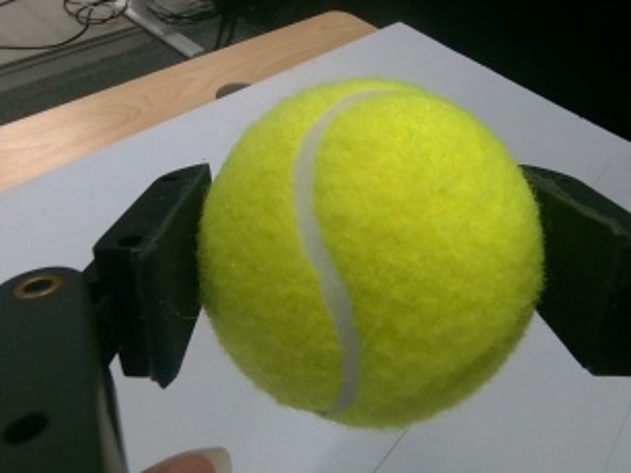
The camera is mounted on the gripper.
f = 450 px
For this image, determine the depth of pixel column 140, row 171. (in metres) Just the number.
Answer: 0.342
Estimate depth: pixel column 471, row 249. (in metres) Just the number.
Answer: 0.072
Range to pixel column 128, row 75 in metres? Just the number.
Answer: 1.680
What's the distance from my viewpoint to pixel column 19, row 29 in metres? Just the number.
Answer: 1.796
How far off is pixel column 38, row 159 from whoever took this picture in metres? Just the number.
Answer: 0.372
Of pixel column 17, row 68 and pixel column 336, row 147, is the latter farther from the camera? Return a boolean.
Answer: false
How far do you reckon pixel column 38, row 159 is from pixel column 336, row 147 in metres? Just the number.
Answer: 0.380
